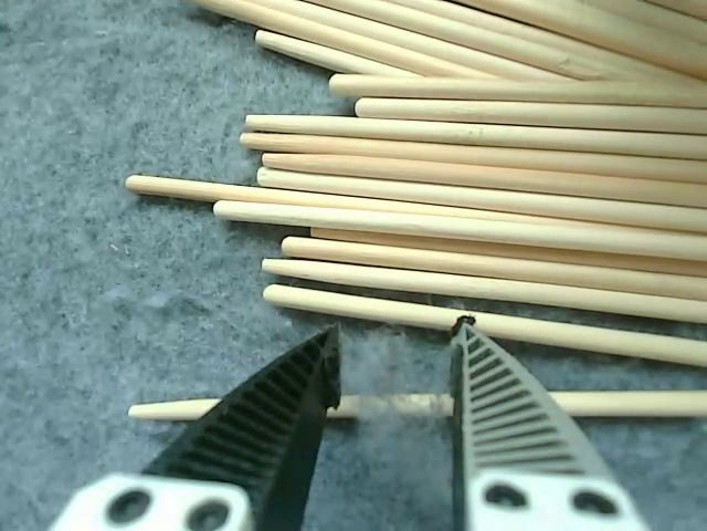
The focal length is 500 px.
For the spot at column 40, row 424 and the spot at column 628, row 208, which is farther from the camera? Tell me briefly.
The spot at column 40, row 424 lies farther out.
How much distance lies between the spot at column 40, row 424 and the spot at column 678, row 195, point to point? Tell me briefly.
About 19.1cm, straight-line.
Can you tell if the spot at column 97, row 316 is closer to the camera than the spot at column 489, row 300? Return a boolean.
false
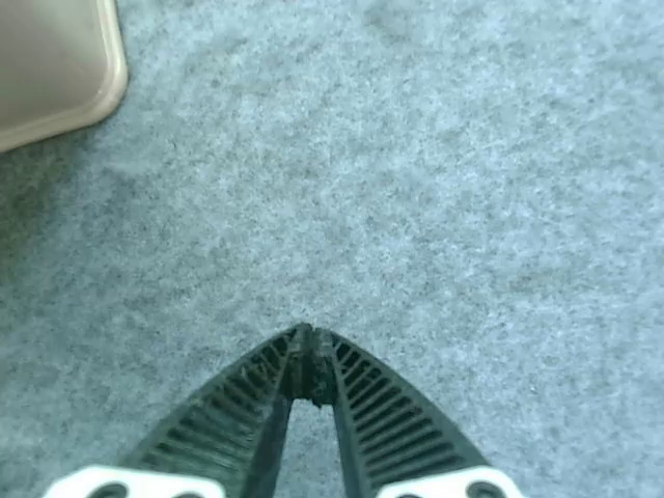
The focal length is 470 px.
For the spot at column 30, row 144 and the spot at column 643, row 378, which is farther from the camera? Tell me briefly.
The spot at column 30, row 144 lies farther out.
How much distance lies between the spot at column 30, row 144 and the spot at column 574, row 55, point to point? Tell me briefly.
About 19.6cm, straight-line.
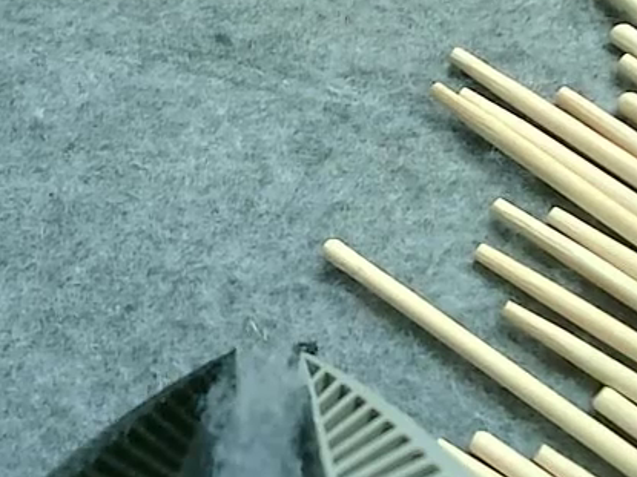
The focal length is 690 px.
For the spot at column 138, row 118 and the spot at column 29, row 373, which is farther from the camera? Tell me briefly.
The spot at column 138, row 118 lies farther out.
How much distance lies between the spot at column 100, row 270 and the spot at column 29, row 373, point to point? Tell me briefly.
About 3.3cm, straight-line.
